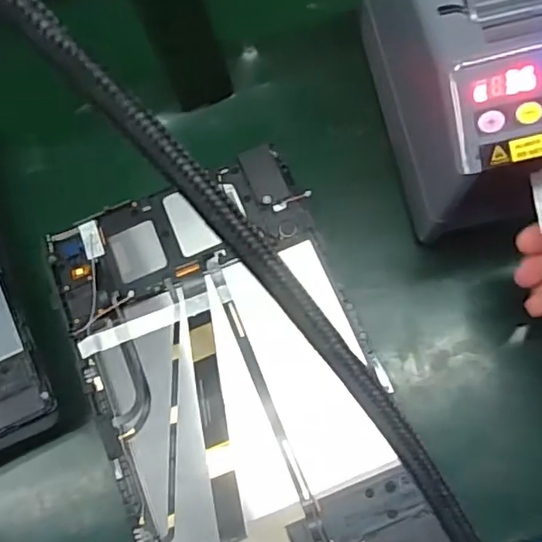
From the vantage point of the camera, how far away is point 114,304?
0.316 meters

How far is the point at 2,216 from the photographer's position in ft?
1.342

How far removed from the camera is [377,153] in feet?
1.303

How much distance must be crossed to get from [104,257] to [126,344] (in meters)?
0.053

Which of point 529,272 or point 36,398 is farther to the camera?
point 36,398

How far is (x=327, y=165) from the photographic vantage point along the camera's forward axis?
39.9cm

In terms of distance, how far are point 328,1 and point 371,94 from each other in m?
0.101

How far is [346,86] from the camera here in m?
0.421

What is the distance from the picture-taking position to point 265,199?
0.325 metres

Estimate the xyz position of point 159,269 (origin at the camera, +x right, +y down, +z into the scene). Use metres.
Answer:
(-0.062, 0.001, 0.321)

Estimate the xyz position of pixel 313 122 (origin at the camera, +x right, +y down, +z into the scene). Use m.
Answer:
(0.030, -0.104, 0.415)

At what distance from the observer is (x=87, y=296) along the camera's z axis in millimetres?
320

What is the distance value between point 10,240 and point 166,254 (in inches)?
5.65

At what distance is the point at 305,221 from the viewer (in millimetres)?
320

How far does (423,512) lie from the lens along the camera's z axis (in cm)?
25.9

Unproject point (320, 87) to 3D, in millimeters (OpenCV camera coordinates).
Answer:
(36, -131, 424)

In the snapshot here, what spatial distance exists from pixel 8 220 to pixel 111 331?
15.2cm

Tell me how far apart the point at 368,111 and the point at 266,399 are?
8.90 inches

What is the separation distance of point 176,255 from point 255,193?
56 mm
